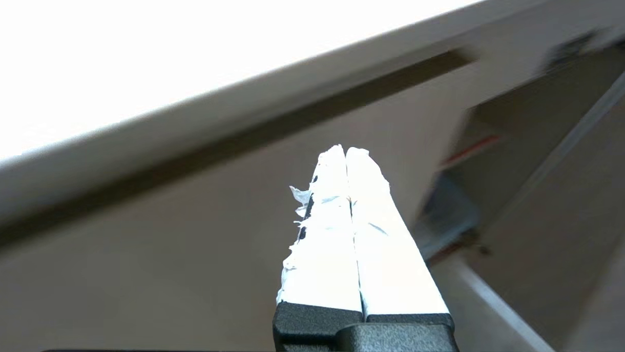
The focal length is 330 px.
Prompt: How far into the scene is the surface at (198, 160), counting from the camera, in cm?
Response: Approximately 13.5 centimeters

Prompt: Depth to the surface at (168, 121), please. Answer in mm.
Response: Approximately 117 millimeters

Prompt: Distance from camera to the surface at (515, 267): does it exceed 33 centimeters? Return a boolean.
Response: True

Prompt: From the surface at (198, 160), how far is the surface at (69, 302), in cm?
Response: Approximately 8.9 centimeters

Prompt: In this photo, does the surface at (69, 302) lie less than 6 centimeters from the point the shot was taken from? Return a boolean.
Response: False

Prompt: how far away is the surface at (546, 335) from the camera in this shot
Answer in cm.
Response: Approximately 83.7 centimeters

